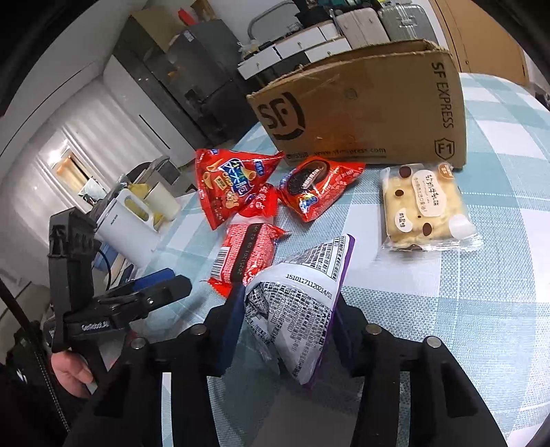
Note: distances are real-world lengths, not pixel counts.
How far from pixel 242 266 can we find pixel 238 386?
0.103 meters

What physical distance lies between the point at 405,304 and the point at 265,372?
0.110 m

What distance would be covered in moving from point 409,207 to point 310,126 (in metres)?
0.132

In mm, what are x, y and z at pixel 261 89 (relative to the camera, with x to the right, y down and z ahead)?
(-26, -166, 193)

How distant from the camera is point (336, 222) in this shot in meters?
0.187

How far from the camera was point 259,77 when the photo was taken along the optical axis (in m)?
1.687

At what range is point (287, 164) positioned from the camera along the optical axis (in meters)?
0.273

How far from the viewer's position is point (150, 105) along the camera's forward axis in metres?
2.272

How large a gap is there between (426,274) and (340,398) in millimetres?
98

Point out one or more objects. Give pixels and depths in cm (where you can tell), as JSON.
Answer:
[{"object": "white-and-purple snack bag", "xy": [303, 303], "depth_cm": 10.0}, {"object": "red Oreo pack", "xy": [316, 189], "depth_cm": 18.8}, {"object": "red triangular crisp bag", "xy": [227, 182], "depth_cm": 21.2}, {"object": "SF Express cardboard box", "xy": [371, 113], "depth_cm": 15.1}, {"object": "barcode", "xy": [219, 262], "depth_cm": 19.1}, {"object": "clear-wrapped cream cake", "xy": [426, 210]}]

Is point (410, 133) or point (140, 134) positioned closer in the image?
point (410, 133)

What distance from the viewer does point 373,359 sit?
6.1 cm

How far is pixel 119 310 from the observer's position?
12.0 cm

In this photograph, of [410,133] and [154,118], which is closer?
[410,133]

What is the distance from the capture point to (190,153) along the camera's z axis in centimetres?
305.4

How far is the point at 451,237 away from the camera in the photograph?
110 millimetres

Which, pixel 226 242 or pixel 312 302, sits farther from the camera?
pixel 226 242

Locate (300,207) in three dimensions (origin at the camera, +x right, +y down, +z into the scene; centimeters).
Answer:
(1.4, -2.7, 18.7)
